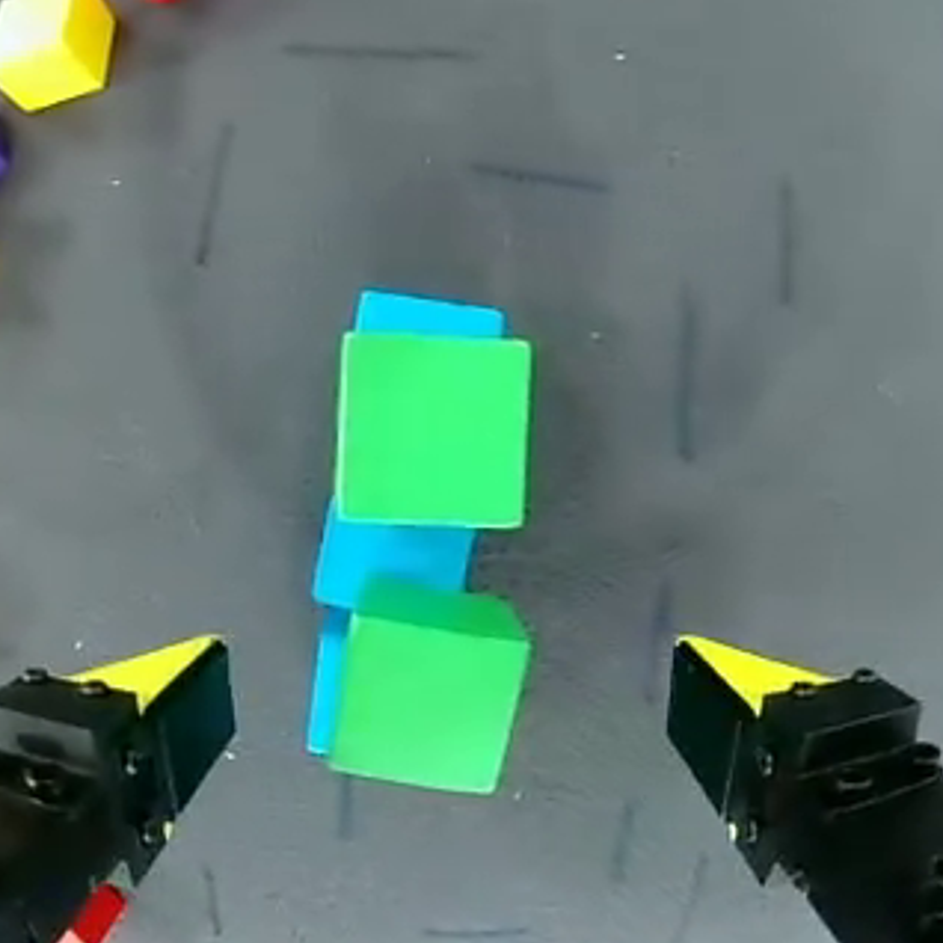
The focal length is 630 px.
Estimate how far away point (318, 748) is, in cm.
12.4
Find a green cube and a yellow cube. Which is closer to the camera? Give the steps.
Green cube: at (431, 455), depth ≈ 9.7 cm
Yellow cube: at (48, 48), depth ≈ 12.0 cm
Comparison: 9.7 < 12.0
Answer: green cube
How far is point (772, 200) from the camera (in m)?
0.16
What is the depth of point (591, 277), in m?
0.16
